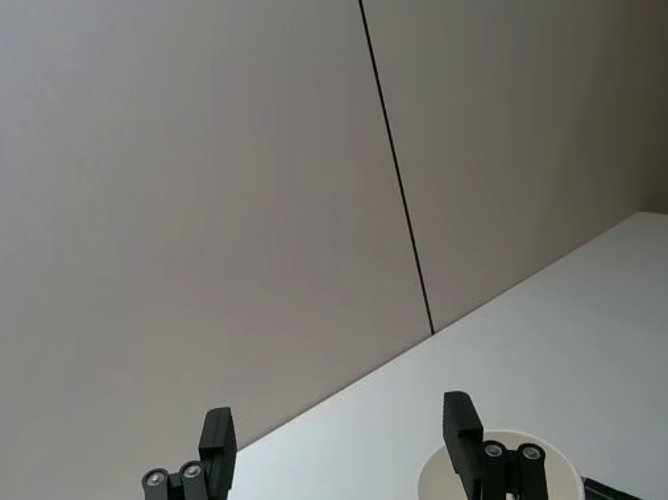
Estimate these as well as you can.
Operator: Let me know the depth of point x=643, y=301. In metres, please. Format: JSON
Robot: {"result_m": 0.613}
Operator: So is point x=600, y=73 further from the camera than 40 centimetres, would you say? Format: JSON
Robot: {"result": true}
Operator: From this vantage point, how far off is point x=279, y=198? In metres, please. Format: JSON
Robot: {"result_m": 0.510}
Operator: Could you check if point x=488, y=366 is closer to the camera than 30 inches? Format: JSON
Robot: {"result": true}
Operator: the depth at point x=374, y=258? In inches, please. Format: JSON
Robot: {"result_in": 23.0}
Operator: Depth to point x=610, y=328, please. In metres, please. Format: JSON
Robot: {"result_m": 0.582}
